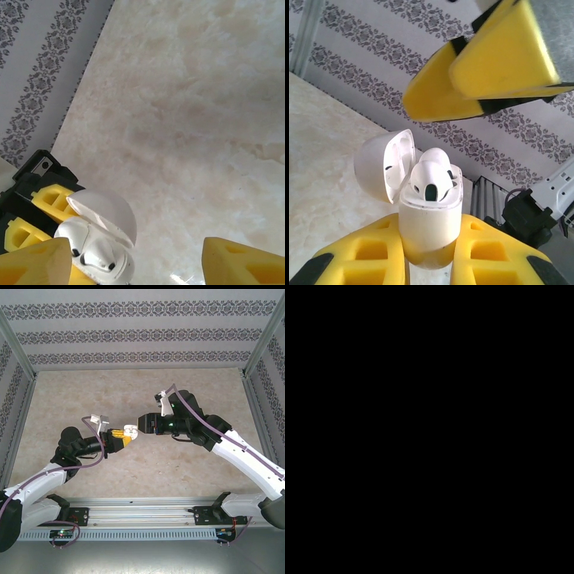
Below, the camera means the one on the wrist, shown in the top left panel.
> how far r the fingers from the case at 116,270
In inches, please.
1.4 in
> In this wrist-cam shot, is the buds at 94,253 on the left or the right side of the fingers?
left
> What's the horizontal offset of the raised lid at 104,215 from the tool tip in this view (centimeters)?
left 1.5 cm
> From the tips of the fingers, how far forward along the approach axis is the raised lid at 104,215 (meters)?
0.027 m
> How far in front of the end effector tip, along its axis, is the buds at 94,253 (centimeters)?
2.0 cm
